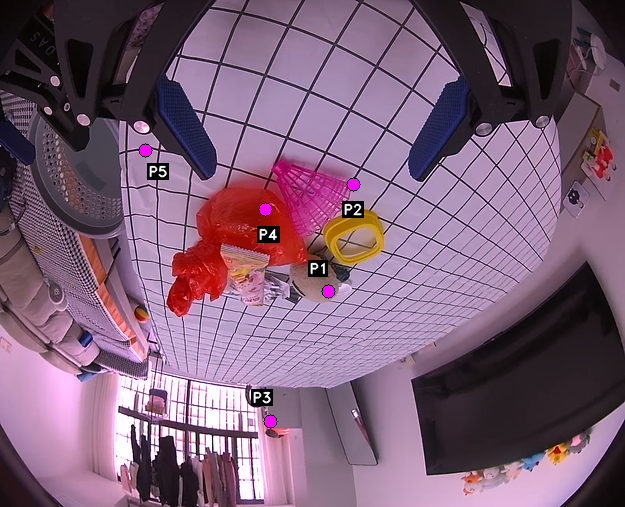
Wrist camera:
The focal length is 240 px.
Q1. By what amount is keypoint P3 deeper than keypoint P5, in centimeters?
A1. 164.9

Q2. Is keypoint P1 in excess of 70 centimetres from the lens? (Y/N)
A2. N

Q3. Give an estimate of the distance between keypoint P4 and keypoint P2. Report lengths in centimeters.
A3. 9.9

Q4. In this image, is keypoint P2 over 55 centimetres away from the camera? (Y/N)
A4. N

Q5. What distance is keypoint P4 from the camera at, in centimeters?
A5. 19.8

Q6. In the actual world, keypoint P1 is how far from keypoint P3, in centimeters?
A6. 229.1

